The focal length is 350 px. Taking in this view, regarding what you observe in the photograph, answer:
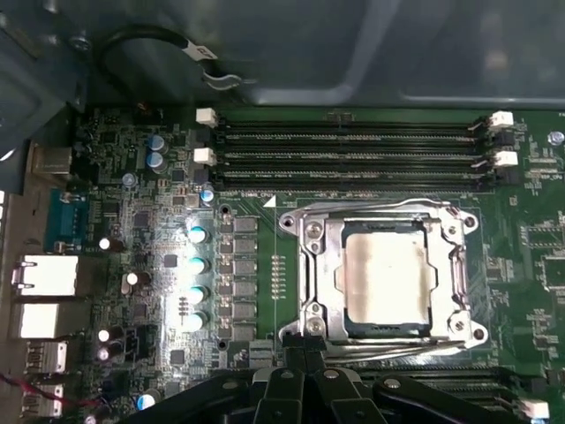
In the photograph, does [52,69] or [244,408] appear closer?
[244,408]

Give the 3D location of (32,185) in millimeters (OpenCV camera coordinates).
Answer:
(-113, -14, 156)

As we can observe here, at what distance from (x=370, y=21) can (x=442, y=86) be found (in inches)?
2.50

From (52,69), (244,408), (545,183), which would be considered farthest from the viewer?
(545,183)

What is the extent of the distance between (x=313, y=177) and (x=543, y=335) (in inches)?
5.56

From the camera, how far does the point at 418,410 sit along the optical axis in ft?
0.323

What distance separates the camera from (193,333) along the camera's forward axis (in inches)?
6.75

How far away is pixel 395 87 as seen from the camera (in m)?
0.174

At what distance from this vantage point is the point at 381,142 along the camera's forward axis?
186 millimetres

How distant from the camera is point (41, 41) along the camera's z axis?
0.394ft

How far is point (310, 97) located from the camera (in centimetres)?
18.7

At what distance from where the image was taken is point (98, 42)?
0.136 meters

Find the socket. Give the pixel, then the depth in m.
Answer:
[381,275], 0.170 m

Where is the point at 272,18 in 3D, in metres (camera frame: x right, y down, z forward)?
(-0.004, -0.076, 0.132)

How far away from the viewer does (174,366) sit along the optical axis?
0.169 meters

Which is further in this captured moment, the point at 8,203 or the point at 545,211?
the point at 545,211

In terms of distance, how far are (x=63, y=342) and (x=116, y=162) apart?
9.1cm

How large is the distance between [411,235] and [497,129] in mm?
71
